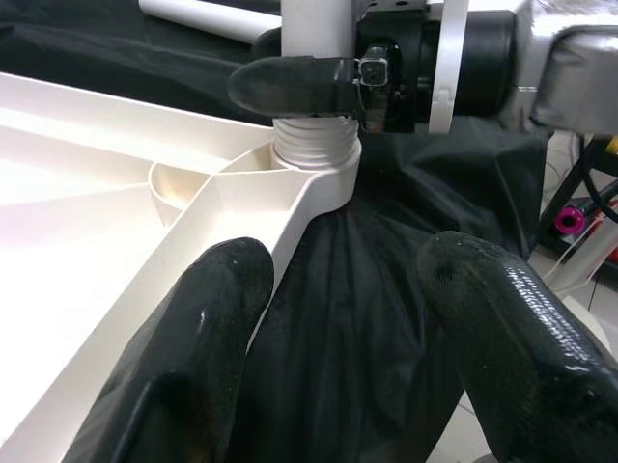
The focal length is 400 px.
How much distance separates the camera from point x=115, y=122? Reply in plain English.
Somewhere near 22.6 centimeters.
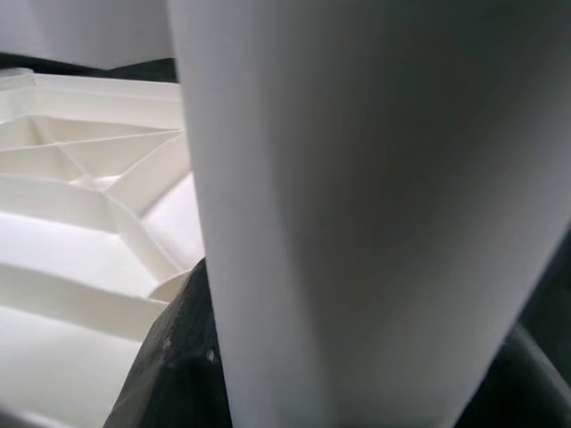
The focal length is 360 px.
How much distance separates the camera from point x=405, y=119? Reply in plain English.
Somewhere near 4.5 centimeters.
